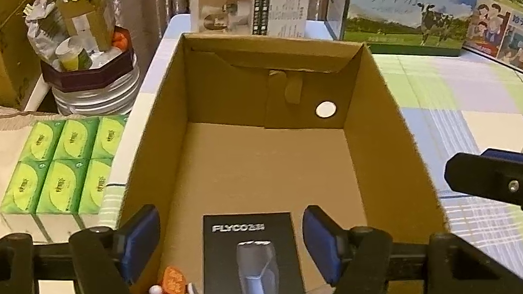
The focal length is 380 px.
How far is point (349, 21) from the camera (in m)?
0.61
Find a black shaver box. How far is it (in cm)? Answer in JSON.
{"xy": [250, 263], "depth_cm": 28.6}
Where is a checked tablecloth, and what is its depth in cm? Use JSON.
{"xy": [494, 99], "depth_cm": 55.7}
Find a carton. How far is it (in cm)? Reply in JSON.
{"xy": [387, 124], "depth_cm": 33.3}
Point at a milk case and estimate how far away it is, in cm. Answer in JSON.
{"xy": [403, 3], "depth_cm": 58.9}
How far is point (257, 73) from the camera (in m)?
0.44
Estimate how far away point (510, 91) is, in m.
0.58
